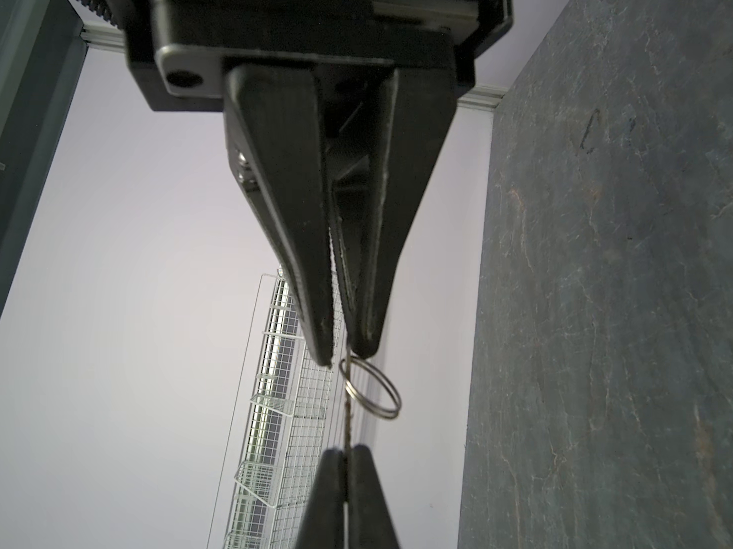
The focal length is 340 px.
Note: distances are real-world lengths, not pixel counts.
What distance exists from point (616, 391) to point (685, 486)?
0.080 meters

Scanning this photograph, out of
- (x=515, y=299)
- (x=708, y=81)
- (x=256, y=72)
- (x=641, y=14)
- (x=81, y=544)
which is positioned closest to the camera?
(x=256, y=72)

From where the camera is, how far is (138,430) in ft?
1.986

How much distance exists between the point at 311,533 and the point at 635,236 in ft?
1.232

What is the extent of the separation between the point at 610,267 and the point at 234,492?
25.78 inches

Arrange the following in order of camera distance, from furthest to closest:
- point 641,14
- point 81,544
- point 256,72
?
point 81,544, point 641,14, point 256,72

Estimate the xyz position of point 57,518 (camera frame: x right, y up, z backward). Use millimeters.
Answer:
(-567, -418, -570)

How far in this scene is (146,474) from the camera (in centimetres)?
59.3

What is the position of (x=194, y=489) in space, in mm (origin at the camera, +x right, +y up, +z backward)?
(-318, -369, -593)

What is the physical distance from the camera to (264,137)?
0.078 metres

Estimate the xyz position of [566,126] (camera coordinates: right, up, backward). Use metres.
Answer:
(0.261, 0.184, -0.468)

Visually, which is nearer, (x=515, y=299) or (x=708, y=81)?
(x=708, y=81)

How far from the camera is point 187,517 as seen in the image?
58.5 centimetres

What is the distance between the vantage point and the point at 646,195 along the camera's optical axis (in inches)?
12.78

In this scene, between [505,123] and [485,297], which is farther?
[505,123]

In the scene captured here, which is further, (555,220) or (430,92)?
(555,220)

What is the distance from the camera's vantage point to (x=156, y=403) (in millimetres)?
616

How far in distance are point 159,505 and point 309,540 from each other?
730 millimetres

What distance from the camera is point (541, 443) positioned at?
16.30 inches

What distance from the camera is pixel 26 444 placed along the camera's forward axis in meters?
0.590

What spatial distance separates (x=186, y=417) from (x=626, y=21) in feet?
2.737

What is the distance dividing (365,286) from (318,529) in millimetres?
60

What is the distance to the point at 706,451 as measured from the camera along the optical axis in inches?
9.61
